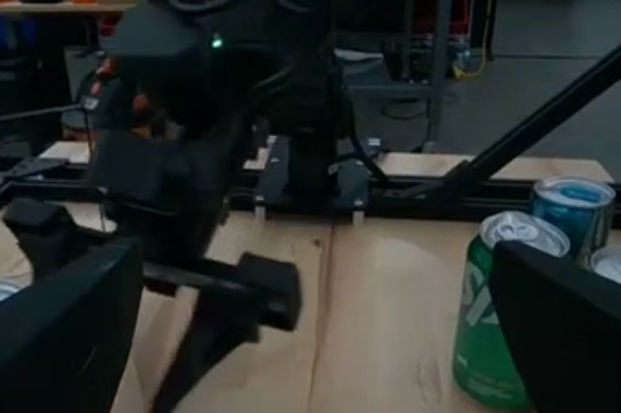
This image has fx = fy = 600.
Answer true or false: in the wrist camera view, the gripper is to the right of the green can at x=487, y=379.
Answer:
false
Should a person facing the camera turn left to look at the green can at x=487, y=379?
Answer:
yes
